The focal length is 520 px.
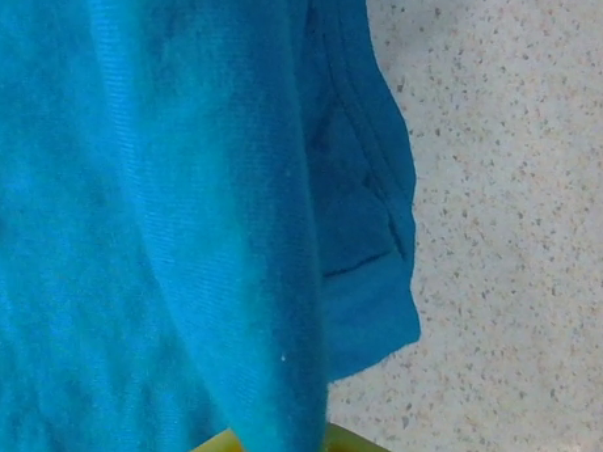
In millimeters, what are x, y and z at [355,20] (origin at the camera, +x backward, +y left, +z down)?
(-211, -21, -82)

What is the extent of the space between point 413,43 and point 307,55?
58mm

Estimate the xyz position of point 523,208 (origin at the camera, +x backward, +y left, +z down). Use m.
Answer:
(-0.269, -0.115, -0.008)

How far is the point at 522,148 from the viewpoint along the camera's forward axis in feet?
0.88

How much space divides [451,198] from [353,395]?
10.1cm

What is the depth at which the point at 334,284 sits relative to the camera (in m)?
0.20

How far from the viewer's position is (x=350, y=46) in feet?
0.69

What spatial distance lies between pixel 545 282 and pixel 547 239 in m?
0.02

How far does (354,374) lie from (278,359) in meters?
0.15

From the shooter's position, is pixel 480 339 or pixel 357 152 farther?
pixel 480 339

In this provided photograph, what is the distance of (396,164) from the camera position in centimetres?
22.2

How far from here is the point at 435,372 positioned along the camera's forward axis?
0.24m

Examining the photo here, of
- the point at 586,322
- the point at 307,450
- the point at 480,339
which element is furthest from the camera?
the point at 586,322

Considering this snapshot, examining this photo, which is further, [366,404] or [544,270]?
[544,270]

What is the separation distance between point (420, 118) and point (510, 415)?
0.16 meters

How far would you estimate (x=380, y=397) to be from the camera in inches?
8.77

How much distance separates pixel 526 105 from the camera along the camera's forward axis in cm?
26.9

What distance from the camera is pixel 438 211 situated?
0.24 metres

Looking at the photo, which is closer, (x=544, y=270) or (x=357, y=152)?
(x=357, y=152)

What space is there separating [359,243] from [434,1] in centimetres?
11.7

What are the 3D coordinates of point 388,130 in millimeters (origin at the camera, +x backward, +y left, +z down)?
(-220, -36, -40)

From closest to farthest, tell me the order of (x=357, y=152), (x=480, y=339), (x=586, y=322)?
(x=357, y=152) → (x=480, y=339) → (x=586, y=322)

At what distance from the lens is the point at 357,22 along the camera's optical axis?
0.21 metres
